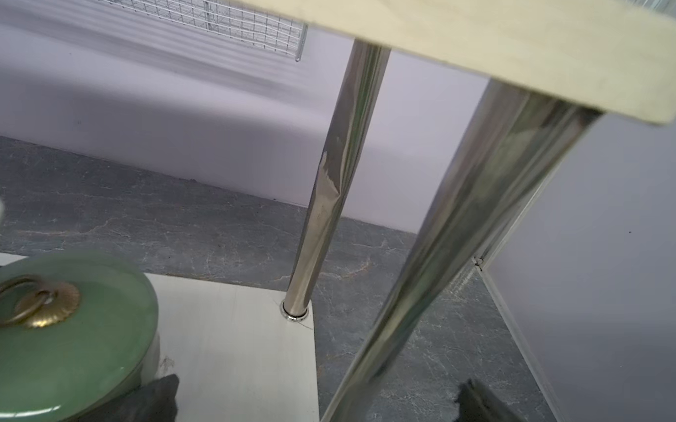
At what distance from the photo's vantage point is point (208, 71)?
504 mm

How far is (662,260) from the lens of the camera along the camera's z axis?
1.414 feet

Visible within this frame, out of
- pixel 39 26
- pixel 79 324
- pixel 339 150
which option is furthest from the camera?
pixel 39 26

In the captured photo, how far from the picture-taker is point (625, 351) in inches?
17.47

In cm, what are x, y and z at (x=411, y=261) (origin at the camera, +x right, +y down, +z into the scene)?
(2.2, 1.5, 10.5)

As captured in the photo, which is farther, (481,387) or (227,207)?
(227,207)

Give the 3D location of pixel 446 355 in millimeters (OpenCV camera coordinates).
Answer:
(146, 184, 464)

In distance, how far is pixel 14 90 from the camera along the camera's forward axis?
1.591 ft

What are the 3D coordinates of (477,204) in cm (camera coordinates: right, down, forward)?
(3.6, -0.2, 9.1)

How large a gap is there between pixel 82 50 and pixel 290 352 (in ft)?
1.687

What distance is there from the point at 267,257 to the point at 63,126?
1.331 feet

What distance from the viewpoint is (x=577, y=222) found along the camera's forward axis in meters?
0.544

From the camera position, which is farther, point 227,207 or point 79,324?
point 227,207

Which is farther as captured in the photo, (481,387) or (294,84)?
(294,84)

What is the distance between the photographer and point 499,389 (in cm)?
44.7

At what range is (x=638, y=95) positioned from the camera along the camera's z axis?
0.067 meters

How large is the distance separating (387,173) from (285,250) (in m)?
0.233

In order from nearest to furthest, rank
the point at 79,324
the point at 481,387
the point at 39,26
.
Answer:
the point at 481,387, the point at 79,324, the point at 39,26

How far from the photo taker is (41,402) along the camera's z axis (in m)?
0.106

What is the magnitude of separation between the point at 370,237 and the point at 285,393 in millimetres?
374

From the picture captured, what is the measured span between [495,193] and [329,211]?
19.8 cm

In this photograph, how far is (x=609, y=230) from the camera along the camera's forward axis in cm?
49.7

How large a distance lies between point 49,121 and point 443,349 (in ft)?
2.308
